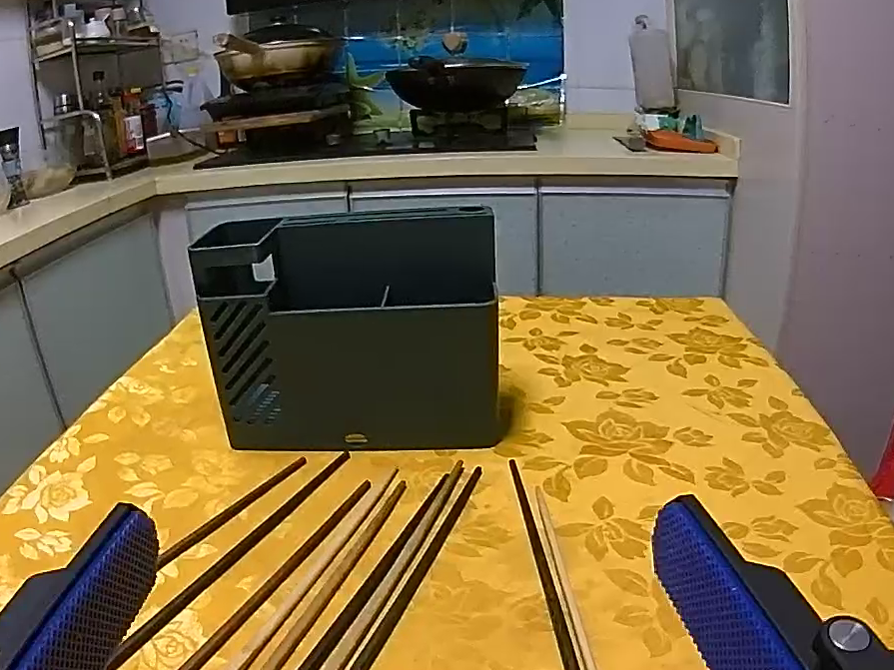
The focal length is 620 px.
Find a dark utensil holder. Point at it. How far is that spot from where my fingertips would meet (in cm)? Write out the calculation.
Where the fingertips would meet: pixel (410, 509), depth ≈ 12.9 cm
Dark utensil holder: pixel (369, 338), depth ≈ 39.3 cm
Forward = object depth - fingertip depth = 39.3 - 12.9 = 26.4 cm
Right of the fingertips ≈ -2.4 cm
Down from the fingertips ≈ -3.7 cm
Total distance = √(forward² + right² + down²) = √(26.4² + (-2.4)² + (-3.7)²) = 26.8 cm
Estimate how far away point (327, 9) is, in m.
1.53
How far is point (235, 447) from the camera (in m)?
0.46
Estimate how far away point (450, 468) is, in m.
0.43
